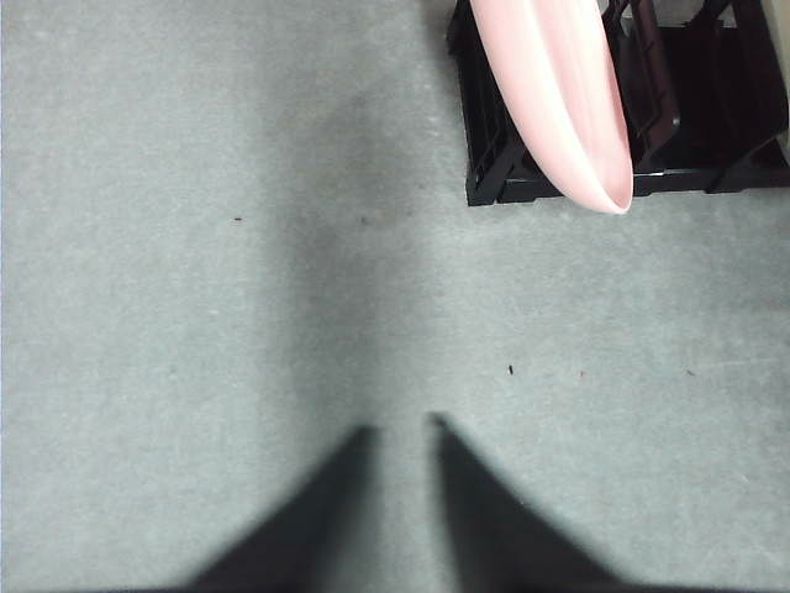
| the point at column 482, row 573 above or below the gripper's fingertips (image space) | below |
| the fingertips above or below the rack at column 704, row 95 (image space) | below |
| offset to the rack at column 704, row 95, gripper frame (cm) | right 18.9, up 6.6, forward 27.4 |
